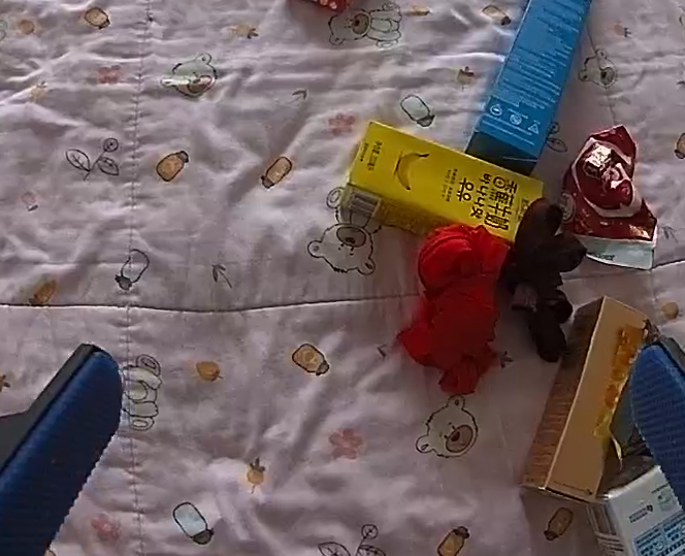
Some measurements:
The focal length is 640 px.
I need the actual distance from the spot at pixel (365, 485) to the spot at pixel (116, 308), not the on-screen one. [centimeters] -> Approx. 18.5 cm
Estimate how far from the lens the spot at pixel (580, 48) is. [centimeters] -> Approx. 47.5 cm
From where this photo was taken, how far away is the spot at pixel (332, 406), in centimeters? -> Approx. 38.0 cm
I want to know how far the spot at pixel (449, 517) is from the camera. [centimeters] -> Approx. 36.4 cm
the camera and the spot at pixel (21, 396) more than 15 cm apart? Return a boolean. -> True
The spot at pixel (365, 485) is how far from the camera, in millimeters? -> Approx. 366 mm
